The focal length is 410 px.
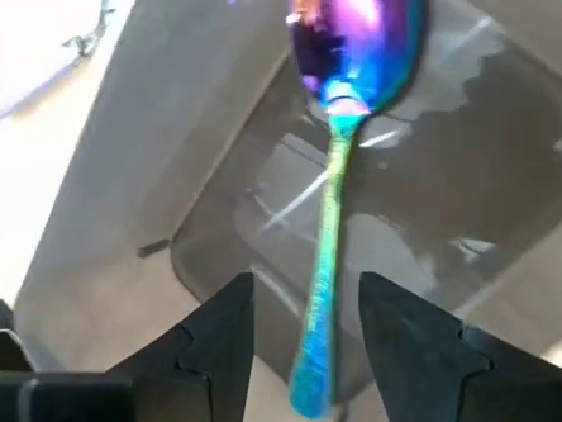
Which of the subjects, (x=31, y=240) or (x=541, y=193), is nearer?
(x=541, y=193)

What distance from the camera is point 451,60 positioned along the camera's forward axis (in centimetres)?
14.6

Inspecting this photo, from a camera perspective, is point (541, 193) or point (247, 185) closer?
point (541, 193)

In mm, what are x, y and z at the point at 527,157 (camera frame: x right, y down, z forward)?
(85, -18, 142)

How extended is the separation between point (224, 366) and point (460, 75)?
130 millimetres

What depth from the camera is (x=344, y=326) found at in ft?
0.589

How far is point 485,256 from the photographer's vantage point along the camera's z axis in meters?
0.153

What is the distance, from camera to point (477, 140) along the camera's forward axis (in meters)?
0.147

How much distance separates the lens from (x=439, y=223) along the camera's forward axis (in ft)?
0.518

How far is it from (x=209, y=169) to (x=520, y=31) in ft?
0.429

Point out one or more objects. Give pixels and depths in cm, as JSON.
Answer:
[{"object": "iridescent spoon", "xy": [343, 137], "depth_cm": 15.2}]

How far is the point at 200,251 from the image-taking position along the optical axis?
0.674 ft

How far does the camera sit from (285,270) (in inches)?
7.44

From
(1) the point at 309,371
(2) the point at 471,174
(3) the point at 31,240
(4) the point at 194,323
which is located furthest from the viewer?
(3) the point at 31,240

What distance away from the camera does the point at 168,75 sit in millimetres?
125

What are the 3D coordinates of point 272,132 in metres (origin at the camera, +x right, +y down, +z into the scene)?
(-0.004, -0.034, 0.178)

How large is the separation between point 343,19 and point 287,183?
0.246 feet

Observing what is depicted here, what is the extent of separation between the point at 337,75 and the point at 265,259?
0.093 metres
